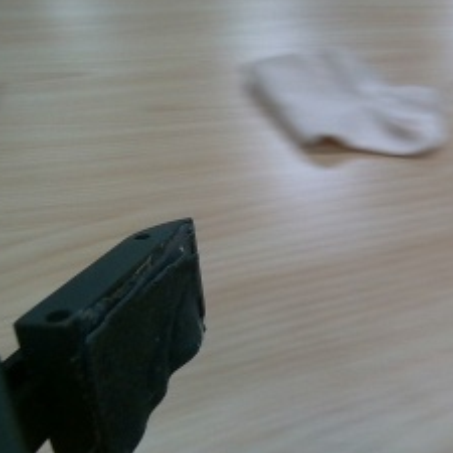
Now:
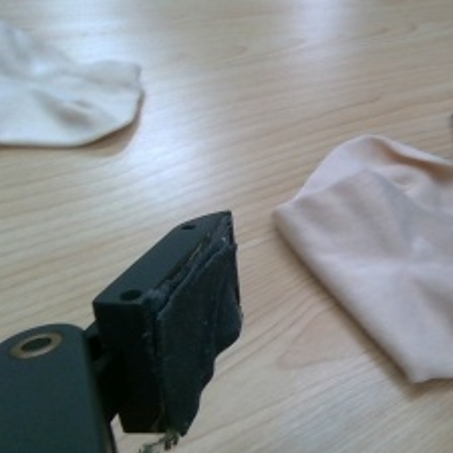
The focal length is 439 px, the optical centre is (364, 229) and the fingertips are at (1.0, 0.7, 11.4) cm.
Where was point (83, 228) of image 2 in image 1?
[428, 224]
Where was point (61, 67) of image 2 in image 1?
[381, 88]
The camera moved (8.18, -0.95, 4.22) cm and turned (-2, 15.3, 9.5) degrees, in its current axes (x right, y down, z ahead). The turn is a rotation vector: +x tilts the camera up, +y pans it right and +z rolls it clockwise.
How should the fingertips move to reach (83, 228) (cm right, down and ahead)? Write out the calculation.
Match in image 1: (428, 224)
Lens distortion: small
Without the rotation = (428, 224) rotated by (2, -15.3, -9.5) degrees = (308, 208)
Disparity in x = 308 - 83 = 225 px
Pixels from centre = 308 - 364 = -56 px
Depth = (focal length · move right - pixels from centre · move ahead) / disparity = (439 · 8.18 - (-56) · 4.22) / 225 = (3591.02 - (-236.32)) / 225 = 3827.34 / 225 = 17.0 cm
Right of the camera = (x - centre x) · depth / focal length = (83 - 364) · 17.0 / 439 = -10.9 cm
Down from the camera = (y - centre y) · depth / focal length = (228 - 229) · 17.0 / 439 = 0.0 cm
From the fingertips = (right, down, depth) - fingertips = (-10.9, 0.0, 17.0) - (1.0, 0.7, 11.4) = (-11.9, -0.7, 5.6) cm
Is that point where the fingertips would close? no
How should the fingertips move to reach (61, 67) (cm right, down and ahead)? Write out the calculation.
Match in image 1: (381, 88)
Lens distortion: small
Without the rotation = (381, 88) rotated by (2, -15.3, -9.5) degrees = (236, 75)
Disparity in x = 236 - 61 = 175 px
Pixels from centre = 236 - 364 = -128 px
Depth = (focal length · move right - pixels from centre · move ahead) / disparity = (439 · 8.18 - (-128) · 4.22) / 175 = (3591.02 - (-540.16)) / 175 = 4131.18 / 175 = 23.6 cm
Right of the camera ≈ -16.5 cm
Down from the camera ≈ -8.9 cm
From the fingertips = (right, down, depth) - fingertips = (-16.5, -8.9, 23.6) - (1.0, 0.7, 11.4) = (-17.5, -9.6, 12.2) cm
Is that point where the fingertips would close? no
